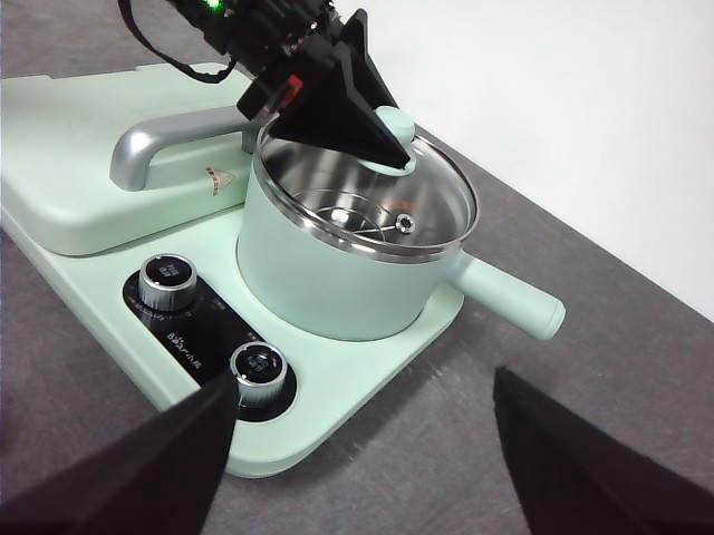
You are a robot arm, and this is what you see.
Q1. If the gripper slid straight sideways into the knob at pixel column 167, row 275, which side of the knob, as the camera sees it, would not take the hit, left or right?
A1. Left

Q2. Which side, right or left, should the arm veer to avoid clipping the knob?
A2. Right

